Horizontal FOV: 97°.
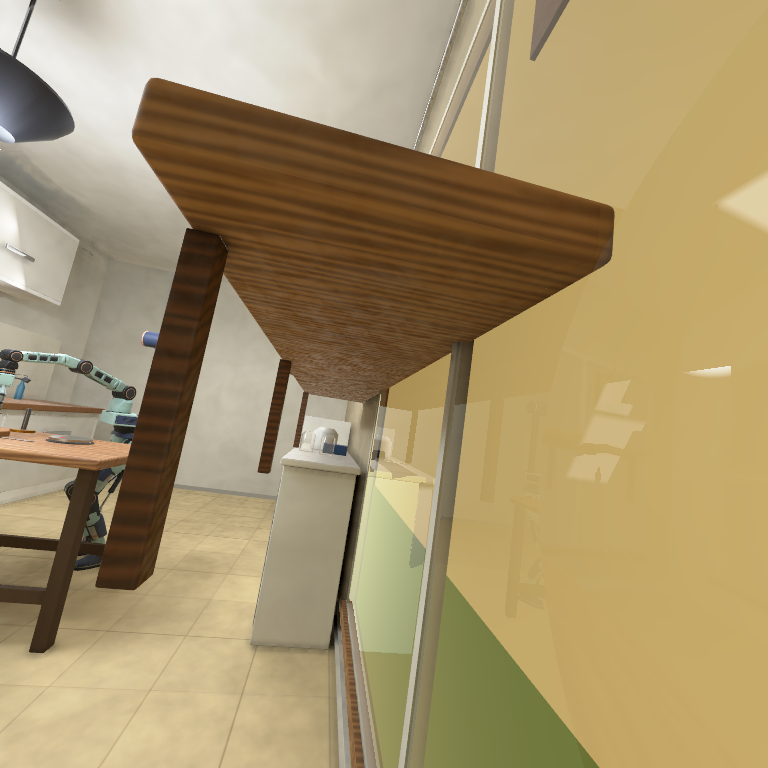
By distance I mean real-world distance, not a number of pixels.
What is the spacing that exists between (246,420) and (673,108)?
209.14 inches

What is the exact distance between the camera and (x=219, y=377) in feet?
16.56

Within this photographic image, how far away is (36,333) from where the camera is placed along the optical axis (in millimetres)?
3794

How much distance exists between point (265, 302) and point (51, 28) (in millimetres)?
2619

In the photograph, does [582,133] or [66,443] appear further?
[66,443]

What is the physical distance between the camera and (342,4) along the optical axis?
152.0 centimetres

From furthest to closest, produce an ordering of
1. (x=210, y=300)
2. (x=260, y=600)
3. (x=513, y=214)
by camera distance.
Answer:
(x=260, y=600) → (x=210, y=300) → (x=513, y=214)

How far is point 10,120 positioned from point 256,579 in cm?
276.8

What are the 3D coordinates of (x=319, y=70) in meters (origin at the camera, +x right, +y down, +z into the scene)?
(-0.346, -1.680, 1.821)

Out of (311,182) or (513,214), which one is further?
(513,214)

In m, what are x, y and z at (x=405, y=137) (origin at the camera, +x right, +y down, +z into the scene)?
(0.136, -1.559, 2.148)

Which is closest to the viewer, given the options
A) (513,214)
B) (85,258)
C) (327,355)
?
(513,214)

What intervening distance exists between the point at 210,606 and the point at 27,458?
1227mm

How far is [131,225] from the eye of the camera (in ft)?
12.52

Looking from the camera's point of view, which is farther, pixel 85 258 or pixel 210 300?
pixel 85 258

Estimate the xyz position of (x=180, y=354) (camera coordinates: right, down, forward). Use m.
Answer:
(-0.234, -0.034, 0.391)

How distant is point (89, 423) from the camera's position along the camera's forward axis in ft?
13.05

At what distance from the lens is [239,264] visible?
1.614 ft

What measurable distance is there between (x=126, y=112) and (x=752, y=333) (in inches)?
132.82

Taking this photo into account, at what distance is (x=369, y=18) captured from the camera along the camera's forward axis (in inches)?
61.28

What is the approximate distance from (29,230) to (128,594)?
3.40m

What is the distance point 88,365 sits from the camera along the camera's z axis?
6.991 ft

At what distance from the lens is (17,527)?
8.665 feet
